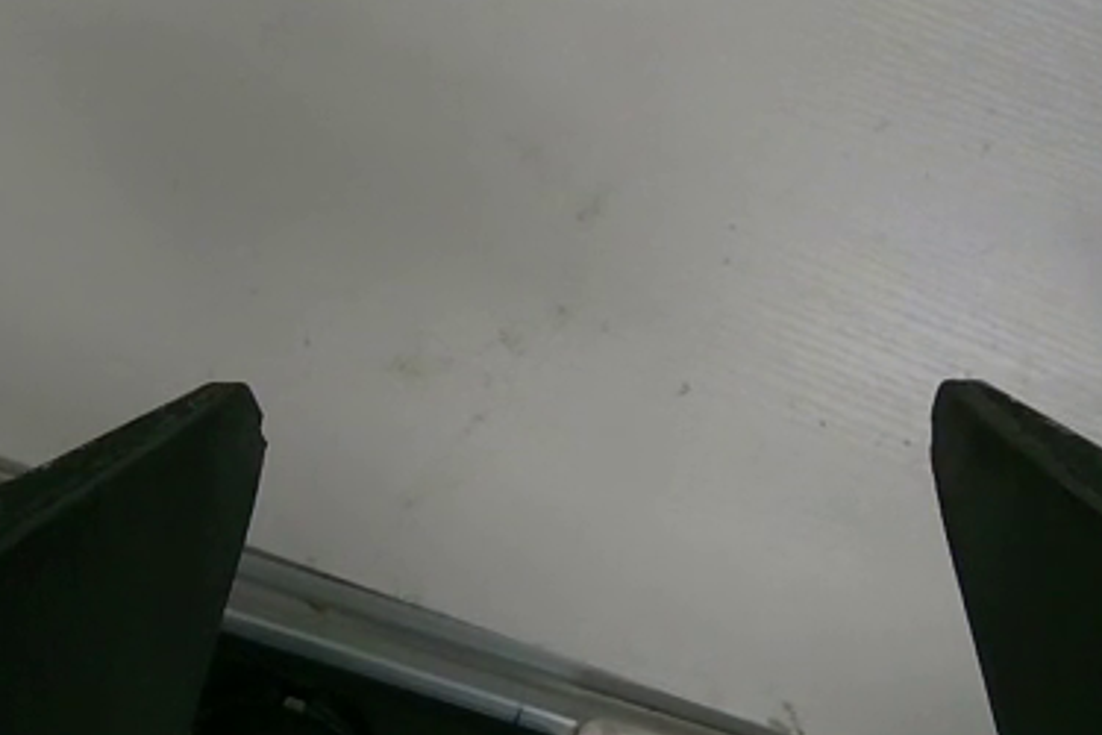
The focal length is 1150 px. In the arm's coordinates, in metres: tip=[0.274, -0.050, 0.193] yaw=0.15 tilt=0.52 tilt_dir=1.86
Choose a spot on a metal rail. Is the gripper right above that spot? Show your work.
Metal rail: pixel (421, 630)
Going straight down, the gripper lands at: (662, 96)
Offset right in the picture ~ -0.086 m
Offset up in the picture ~ -0.193 m
Picture right, in the arm's axes = (cos(yaw), sin(yaw)) = (cos(0.15), sin(0.15)) = (0.989, 0.149)
Picture up, in the arm's axes = (-sin(yaw), cos(yaw)) = (-0.149, 0.989)
Move = offset right * picture right + offset up * picture up = -0.086 * (0.989, 0.149) + (-0.193) * (-0.149, 0.989) = (-0.056, -0.204) m
Target = tip + move = (0.274, -0.050) + (-0.056, -0.204) = (0.218, -0.254) m
Distance to move = sqrt((-0.056)**2 + (-0.204)**2) = 0.212 m
Lined up (within 0.02 m)? 0.212 >= 0.02, so no
